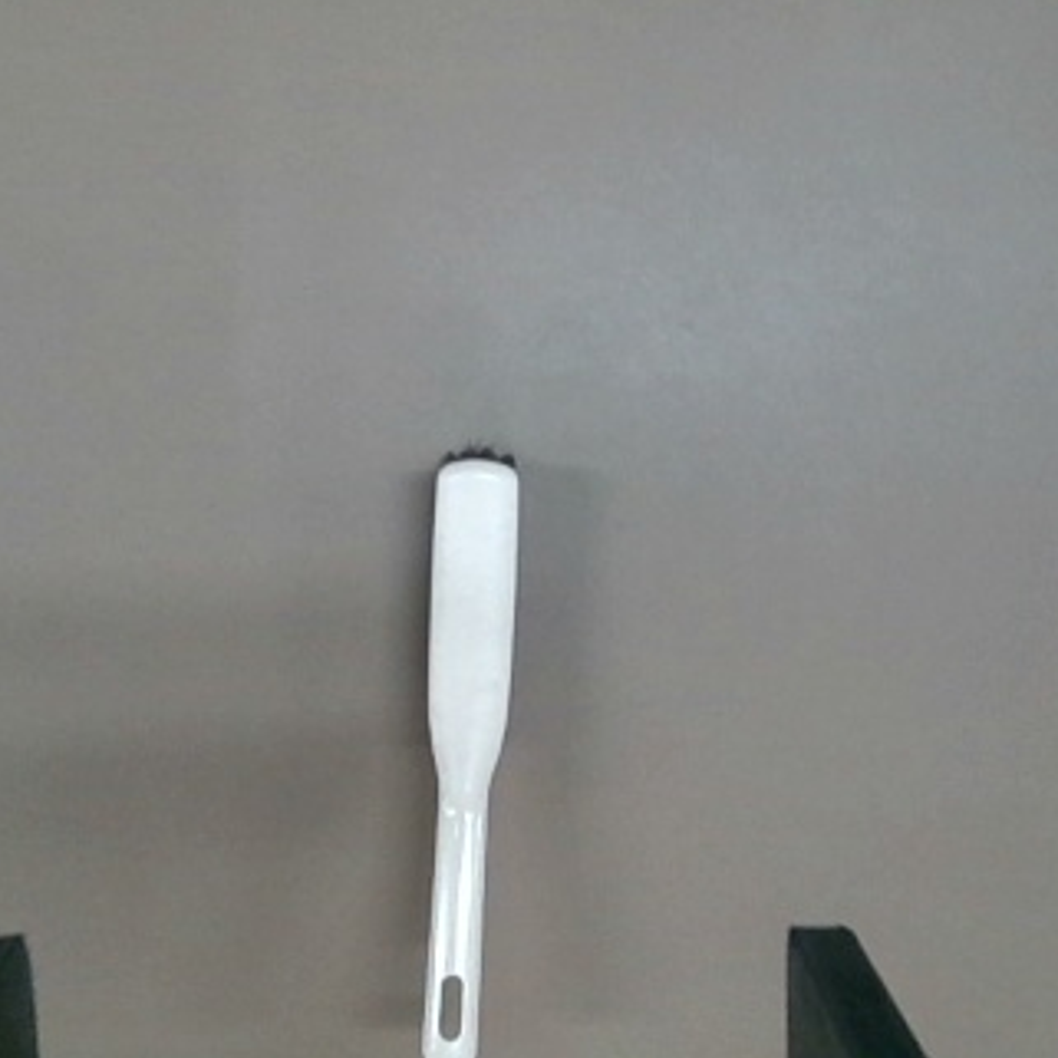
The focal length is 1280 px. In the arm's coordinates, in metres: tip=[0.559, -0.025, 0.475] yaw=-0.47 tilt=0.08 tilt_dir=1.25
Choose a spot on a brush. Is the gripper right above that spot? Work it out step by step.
Brush: pixel (466, 746)
Going straight down, the gripper lands at: (475, 584)
Gap right in the image ≈ -0.006 m
Gap up in the image ≈ -0.076 m
Image right, in the arm's axes = (cos(yaw), sin(yaw)) = (cos(-0.47), sin(-0.47)) = (0.892, -0.453)
Image up, in the arm's axes = (-sin(yaw), cos(yaw)) = (0.453, 0.892)
Move = gap right × image right + gap up × image up = -0.006 × (0.892, -0.453) + (-0.076) × (0.453, 0.892) = (-0.040, -0.065) m
Goal = tip + move = (0.559, -0.025) + (-0.040, -0.065) = (0.519, -0.090) m
Length of the move = √((-0.040)² + (-0.065)²) = 0.076 m
Lined up (within 0.02 m)? 0.076 ≥ 0.02, so no
